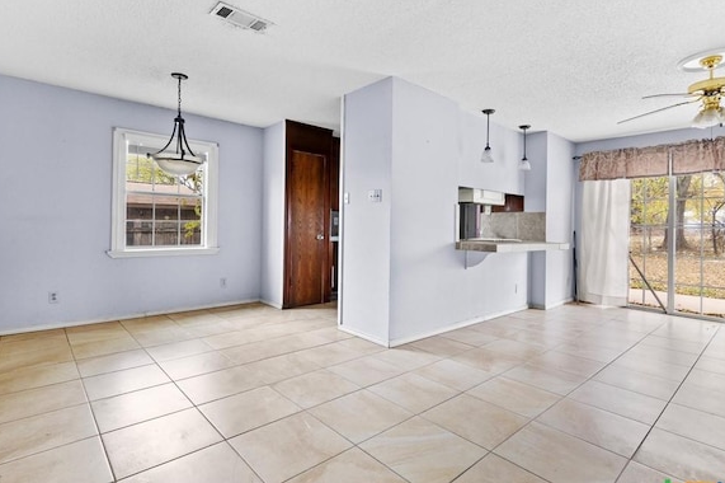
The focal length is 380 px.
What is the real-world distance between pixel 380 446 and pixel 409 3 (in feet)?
8.82

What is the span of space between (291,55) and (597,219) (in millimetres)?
5187

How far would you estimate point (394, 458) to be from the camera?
1.92 meters

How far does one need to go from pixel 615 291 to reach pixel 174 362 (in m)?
6.04

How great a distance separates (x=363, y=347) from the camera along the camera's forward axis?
3.66 metres

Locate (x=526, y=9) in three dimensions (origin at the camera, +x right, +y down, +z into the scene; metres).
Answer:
(1.09, -1.54, 2.54)

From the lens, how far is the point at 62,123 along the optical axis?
13.5ft

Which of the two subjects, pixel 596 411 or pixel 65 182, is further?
pixel 65 182

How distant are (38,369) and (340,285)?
2.70 meters

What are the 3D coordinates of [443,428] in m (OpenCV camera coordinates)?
(0.47, 1.09, 2.20)

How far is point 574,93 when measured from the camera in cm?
405

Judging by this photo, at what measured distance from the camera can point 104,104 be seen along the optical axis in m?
4.38

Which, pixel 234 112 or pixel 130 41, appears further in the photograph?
pixel 234 112

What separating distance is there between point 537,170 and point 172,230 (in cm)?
529

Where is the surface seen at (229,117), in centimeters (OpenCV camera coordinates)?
(-183, -169, 522)

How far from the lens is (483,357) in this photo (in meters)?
3.42

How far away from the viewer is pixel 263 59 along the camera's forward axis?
3.36m

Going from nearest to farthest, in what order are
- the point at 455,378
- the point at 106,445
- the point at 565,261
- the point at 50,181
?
the point at 106,445
the point at 455,378
the point at 50,181
the point at 565,261

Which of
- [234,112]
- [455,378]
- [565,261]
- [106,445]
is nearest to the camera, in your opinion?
[106,445]

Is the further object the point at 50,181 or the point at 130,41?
the point at 50,181

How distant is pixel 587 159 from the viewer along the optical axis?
19.8ft

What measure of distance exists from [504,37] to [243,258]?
171 inches

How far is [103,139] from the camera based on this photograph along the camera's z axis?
4.38 meters
